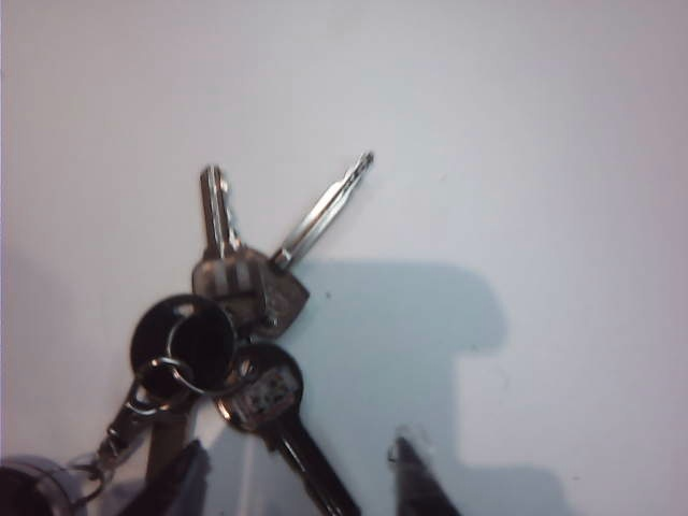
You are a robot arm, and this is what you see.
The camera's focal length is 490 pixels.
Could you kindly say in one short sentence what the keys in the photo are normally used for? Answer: They are normally used to open and close locks.
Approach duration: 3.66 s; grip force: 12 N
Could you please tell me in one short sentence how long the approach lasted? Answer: The approach lasted 3.66 s.
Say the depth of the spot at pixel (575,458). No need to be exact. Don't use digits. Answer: One hundred thirty-five millimetres.
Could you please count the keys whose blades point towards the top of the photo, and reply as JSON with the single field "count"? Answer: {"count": 2}
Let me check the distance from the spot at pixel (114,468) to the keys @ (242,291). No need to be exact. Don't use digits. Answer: Fifty-four millimetres.
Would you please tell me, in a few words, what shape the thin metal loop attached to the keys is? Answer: Round, like a ring
